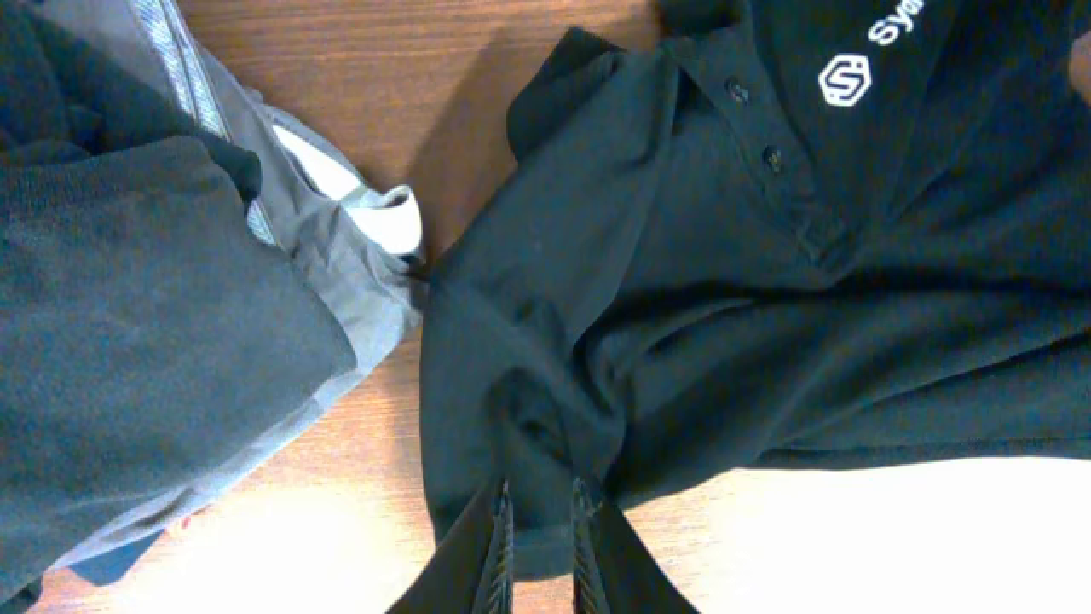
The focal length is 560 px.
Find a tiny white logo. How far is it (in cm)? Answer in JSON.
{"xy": [846, 75], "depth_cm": 25.9}
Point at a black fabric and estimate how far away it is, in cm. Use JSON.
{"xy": [762, 280], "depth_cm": 27.8}
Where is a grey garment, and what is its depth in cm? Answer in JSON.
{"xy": [358, 278], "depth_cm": 25.8}
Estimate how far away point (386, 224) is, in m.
0.257
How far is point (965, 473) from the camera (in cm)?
29.7
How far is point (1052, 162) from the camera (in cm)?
27.0
